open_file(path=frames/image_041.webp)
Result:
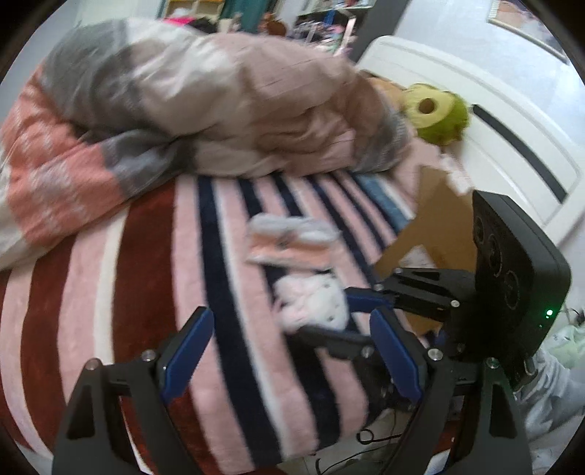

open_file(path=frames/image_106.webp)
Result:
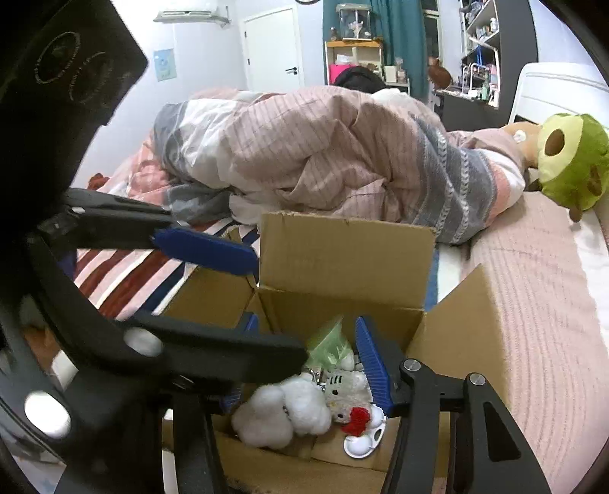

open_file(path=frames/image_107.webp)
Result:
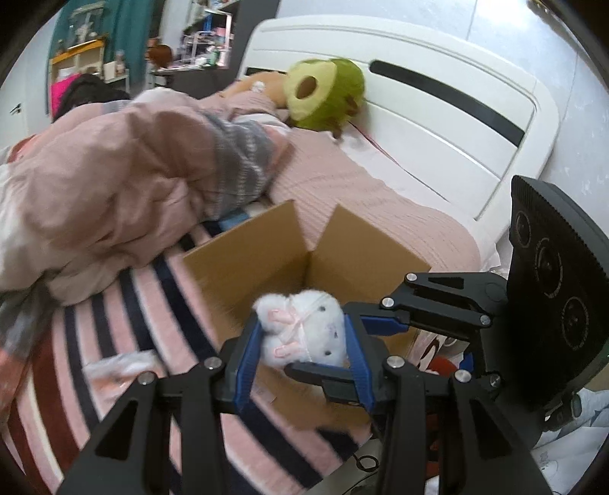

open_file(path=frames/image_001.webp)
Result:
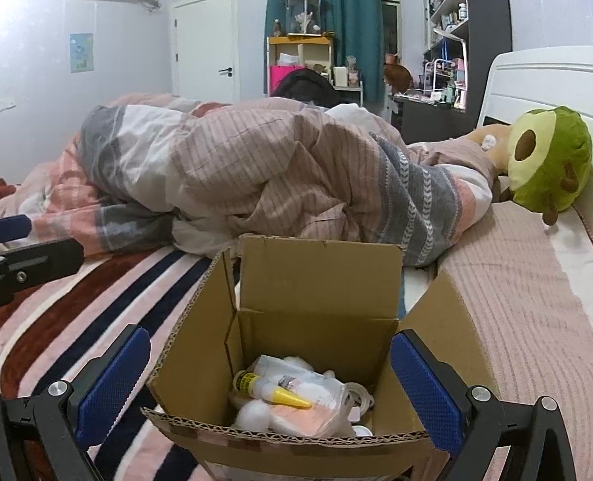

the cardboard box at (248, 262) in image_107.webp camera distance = 0.23 m
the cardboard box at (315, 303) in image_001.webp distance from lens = 0.25 m
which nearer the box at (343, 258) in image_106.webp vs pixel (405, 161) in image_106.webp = the box at (343, 258) in image_106.webp
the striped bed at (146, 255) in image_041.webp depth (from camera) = 0.22 m
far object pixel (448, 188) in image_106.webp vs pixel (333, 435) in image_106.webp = pixel (448, 188) in image_106.webp
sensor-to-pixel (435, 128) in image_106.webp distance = 0.29 m
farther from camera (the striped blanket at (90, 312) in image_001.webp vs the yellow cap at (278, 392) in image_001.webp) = the striped blanket
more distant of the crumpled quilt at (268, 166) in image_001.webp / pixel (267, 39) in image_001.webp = pixel (267, 39) in image_001.webp
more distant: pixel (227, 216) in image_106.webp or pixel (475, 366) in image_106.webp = pixel (227, 216) in image_106.webp
